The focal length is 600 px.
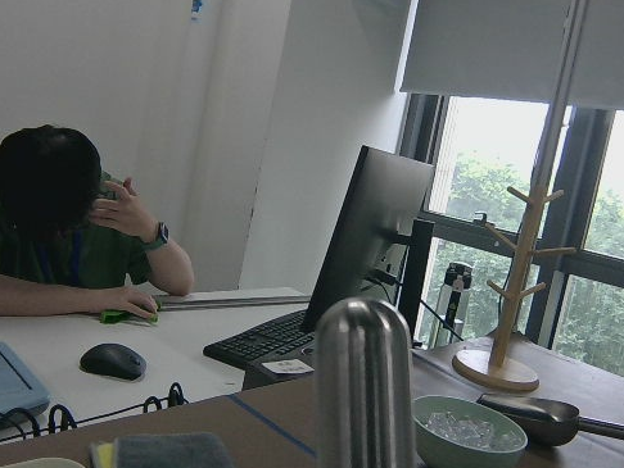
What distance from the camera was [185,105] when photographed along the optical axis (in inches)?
97.98

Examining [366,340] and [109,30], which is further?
[109,30]

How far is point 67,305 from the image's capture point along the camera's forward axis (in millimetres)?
1225

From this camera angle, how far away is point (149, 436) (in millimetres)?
617

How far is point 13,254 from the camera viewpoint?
4.147 ft

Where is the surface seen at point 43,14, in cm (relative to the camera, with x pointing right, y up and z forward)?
(-98.2, 80.3, 217.6)

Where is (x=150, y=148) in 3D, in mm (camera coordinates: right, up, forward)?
(-695, 372, 2585)

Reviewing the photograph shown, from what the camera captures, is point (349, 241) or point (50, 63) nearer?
point (349, 241)

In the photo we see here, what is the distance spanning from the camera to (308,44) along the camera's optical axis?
238.1 centimetres

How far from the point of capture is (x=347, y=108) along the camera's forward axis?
2.646 m

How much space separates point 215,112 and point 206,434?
200.4 cm

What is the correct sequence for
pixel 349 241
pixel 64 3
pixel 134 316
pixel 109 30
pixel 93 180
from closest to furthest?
pixel 349 241, pixel 93 180, pixel 134 316, pixel 64 3, pixel 109 30

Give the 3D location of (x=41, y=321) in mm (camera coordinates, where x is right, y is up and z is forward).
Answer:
(-526, -170, 1181)

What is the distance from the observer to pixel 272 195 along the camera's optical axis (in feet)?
7.938

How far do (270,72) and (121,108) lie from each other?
658 millimetres

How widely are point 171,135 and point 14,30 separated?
0.687 metres

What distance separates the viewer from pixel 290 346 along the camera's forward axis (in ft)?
4.088

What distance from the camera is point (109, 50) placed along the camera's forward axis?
2383 mm

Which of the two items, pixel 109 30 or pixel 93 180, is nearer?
pixel 93 180

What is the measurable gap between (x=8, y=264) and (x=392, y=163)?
0.822m

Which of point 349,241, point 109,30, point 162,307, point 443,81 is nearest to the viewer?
point 349,241

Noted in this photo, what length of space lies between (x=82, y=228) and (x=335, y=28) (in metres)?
1.533

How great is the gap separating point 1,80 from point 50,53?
0.205 m
